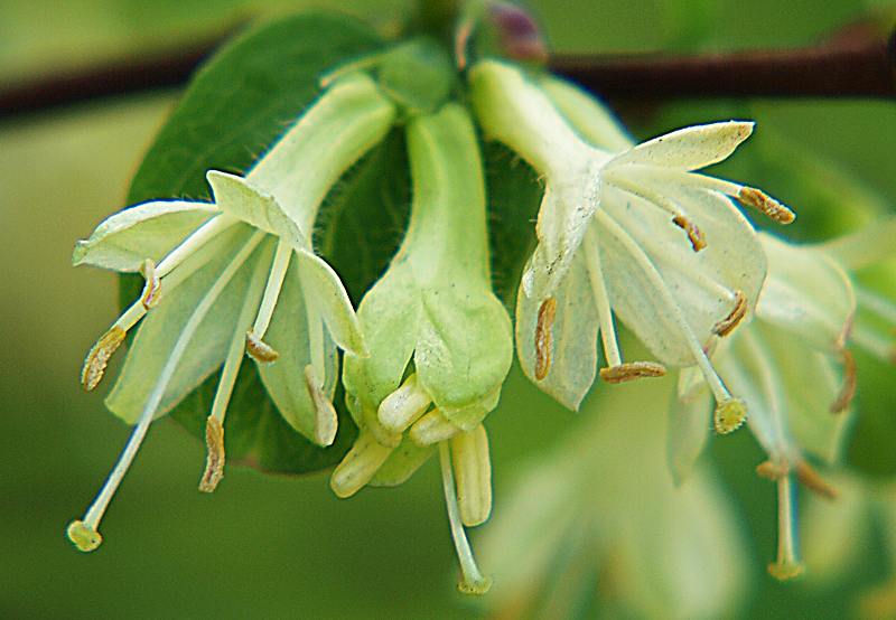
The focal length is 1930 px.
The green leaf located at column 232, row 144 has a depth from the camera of 8.5cm.
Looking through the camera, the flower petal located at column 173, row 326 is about 7.7cm away.
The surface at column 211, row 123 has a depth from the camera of 8.4cm.
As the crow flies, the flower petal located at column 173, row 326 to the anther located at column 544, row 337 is 1.5cm.
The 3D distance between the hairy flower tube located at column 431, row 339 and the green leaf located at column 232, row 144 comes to 1.7cm.
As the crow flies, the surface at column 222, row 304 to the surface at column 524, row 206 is 1.6cm.
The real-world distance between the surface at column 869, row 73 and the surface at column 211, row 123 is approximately 2.9cm.
